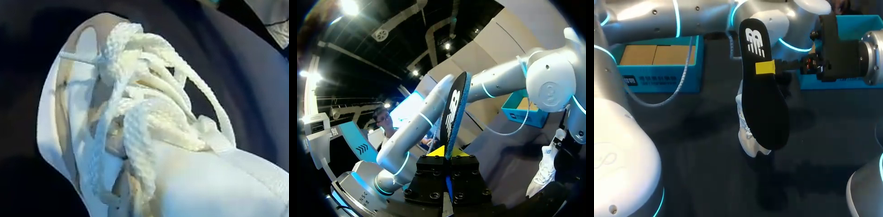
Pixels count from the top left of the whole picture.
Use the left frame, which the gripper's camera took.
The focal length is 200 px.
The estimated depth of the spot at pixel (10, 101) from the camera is 18.3 cm.
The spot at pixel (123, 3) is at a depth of 31.9 cm.
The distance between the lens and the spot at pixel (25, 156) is 16.8 cm.
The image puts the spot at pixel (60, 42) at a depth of 23.7 cm.
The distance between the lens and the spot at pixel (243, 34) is 50.5 cm.
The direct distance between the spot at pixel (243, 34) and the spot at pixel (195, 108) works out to 38.2 cm.
